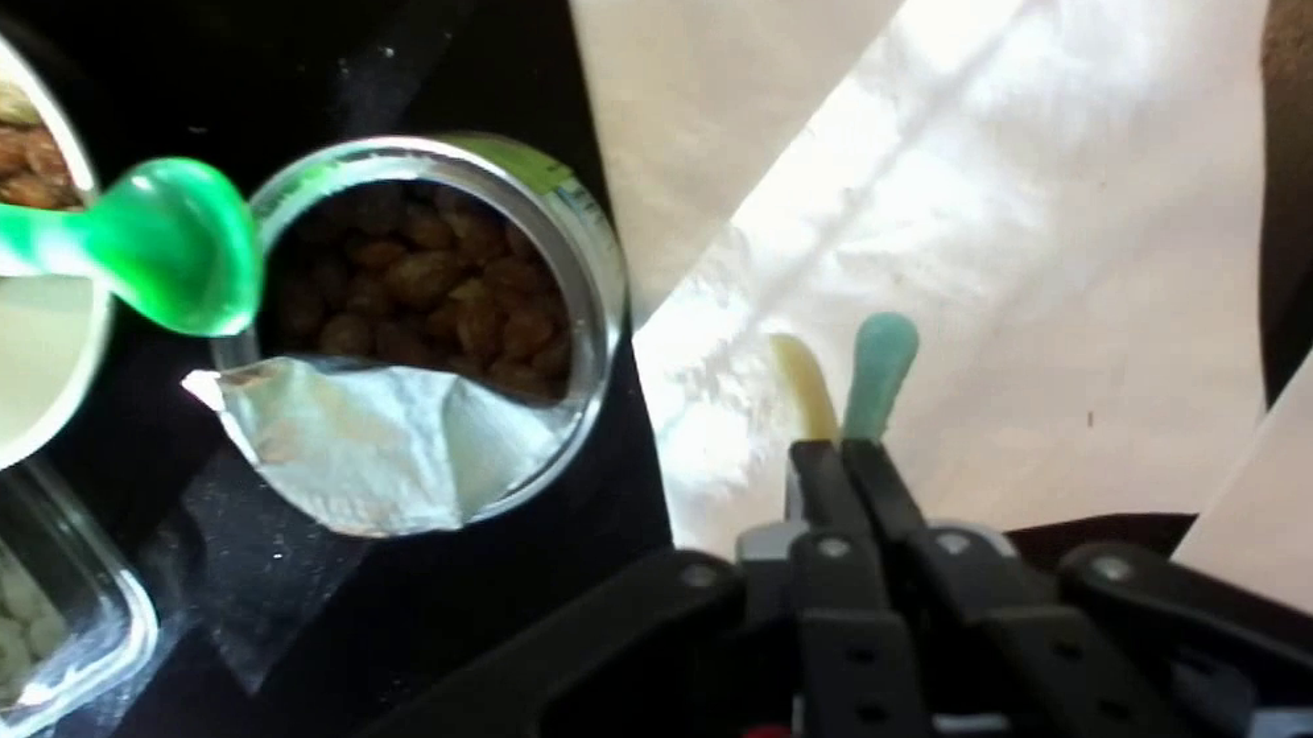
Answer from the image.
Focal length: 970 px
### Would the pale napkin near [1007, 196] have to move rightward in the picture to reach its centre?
No.

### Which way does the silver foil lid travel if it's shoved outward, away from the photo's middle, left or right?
Left.

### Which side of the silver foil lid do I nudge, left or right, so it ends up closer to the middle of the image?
Left.

